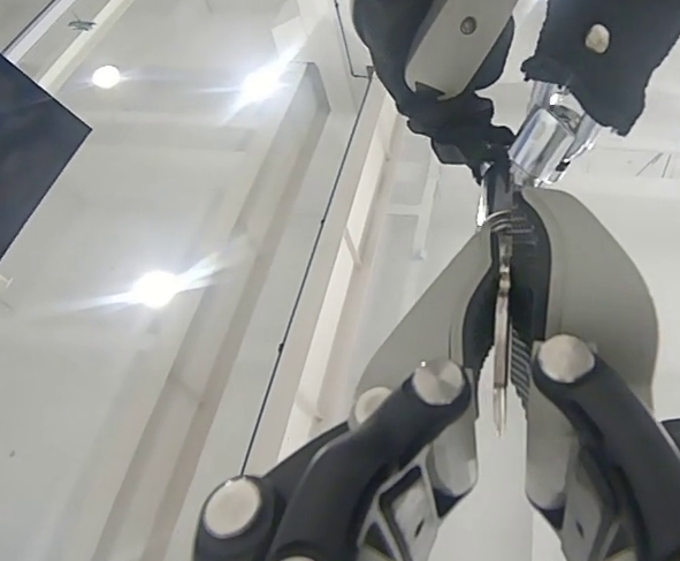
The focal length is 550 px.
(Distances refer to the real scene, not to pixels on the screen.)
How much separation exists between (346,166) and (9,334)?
261.6 cm

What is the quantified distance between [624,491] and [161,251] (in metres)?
4.47

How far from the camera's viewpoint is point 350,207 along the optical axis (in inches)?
162.58

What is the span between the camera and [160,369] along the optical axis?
412.8 cm

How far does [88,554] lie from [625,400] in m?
4.47

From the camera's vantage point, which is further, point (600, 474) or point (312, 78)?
point (312, 78)

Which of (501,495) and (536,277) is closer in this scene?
(536,277)

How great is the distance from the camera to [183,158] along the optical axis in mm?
4527

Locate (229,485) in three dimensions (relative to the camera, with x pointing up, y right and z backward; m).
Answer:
(-0.028, -0.014, -0.083)

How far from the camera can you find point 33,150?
3.40 m

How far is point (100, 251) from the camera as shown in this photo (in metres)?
4.45

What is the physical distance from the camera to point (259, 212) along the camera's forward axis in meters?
4.37

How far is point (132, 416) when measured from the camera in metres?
4.11

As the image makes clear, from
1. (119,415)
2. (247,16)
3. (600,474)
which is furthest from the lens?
(247,16)

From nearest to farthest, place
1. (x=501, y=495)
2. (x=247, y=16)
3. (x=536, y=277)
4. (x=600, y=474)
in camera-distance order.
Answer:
(x=600, y=474)
(x=536, y=277)
(x=501, y=495)
(x=247, y=16)

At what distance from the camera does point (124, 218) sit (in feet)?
14.70

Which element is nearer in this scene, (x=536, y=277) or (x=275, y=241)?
(x=536, y=277)

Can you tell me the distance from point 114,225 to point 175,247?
51.7 cm

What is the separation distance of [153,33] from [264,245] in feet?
7.10

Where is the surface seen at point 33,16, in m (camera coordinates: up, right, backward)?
(1.959, -2.252, -4.487)

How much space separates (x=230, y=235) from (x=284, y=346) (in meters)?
0.95

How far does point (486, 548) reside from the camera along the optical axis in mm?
3087

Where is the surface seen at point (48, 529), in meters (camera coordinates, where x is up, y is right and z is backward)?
(-1.527, -1.757, -3.975)
